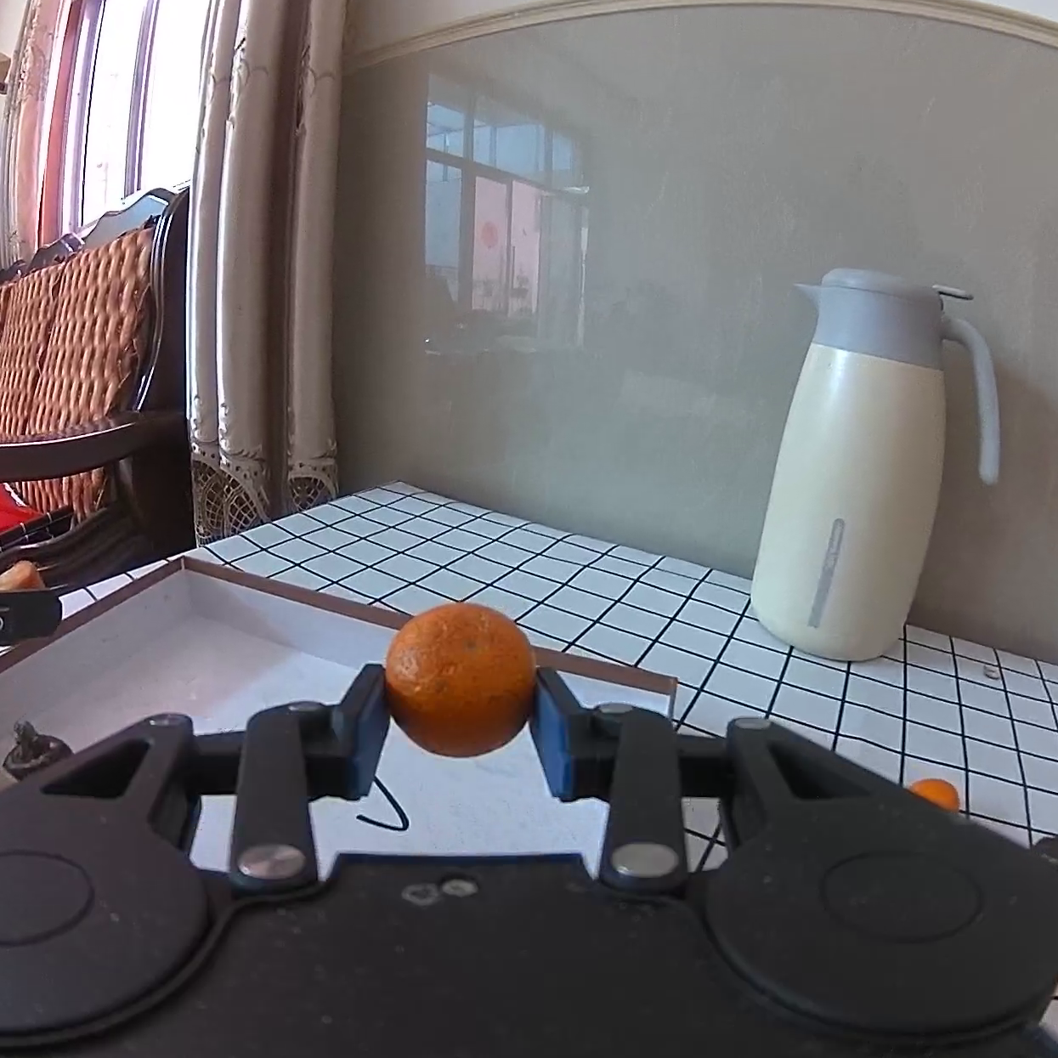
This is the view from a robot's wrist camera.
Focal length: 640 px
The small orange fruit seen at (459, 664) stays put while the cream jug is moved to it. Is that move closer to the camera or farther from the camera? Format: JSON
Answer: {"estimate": "closer"}
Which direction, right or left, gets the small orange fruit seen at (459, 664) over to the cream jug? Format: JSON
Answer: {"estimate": "right"}
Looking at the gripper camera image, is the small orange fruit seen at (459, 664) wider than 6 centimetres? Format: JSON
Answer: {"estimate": false}
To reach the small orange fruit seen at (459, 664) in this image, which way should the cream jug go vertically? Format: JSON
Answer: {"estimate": "down"}
